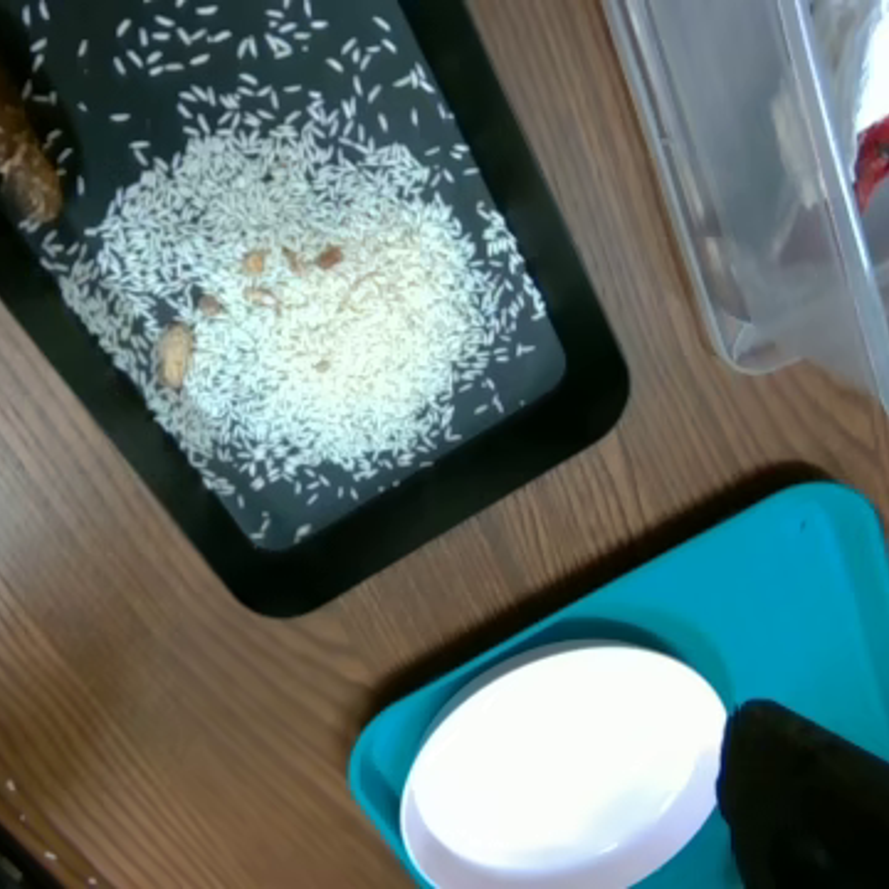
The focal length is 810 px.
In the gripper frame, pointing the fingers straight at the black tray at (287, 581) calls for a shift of 2.6 cm left and 14.7 cm down.
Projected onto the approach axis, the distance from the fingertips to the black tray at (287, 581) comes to 23.5 cm.
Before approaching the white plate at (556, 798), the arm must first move 12.1 cm right and 30.9 cm down.
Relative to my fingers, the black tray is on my left.
